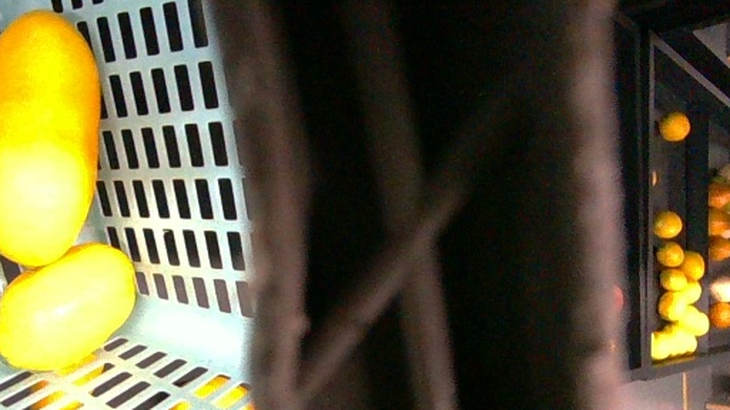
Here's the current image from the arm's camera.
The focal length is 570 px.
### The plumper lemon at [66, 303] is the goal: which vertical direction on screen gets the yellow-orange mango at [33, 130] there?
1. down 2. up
1.

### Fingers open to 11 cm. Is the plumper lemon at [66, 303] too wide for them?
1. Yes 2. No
2.

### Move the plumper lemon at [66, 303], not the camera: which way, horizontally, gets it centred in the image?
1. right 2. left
1.

